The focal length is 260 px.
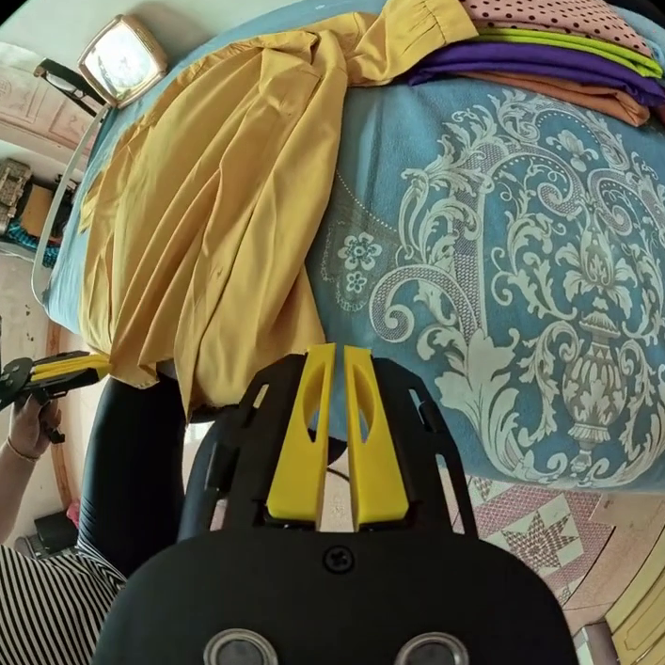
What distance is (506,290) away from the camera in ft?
0.573

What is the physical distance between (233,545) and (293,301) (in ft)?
0.669

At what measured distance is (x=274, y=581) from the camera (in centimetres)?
3.6

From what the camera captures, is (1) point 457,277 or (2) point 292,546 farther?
(1) point 457,277

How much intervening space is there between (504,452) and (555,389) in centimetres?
6.2

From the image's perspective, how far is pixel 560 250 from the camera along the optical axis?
161mm

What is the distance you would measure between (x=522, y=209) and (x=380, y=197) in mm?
126

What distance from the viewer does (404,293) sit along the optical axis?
0.673ft

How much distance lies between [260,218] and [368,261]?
115 millimetres

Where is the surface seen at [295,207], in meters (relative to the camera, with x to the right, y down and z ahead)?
(-0.035, -0.118, 0.234)

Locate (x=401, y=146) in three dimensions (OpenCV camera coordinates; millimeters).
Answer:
(66, -186, 222)

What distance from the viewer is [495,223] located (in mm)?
183

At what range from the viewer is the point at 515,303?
171 mm

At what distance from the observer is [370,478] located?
6.3cm

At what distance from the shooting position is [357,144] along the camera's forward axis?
23.8 centimetres

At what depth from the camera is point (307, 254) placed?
0.242 m

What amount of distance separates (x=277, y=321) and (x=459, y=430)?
179 millimetres

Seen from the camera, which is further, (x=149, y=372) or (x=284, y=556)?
(x=149, y=372)

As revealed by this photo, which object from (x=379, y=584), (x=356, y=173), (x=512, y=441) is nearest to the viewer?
(x=379, y=584)

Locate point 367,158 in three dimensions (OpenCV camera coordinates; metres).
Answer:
(0.033, -0.175, 0.233)

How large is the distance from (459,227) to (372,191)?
0.284 feet

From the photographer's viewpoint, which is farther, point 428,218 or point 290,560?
point 428,218

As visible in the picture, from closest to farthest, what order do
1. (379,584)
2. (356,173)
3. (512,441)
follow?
(379,584), (512,441), (356,173)
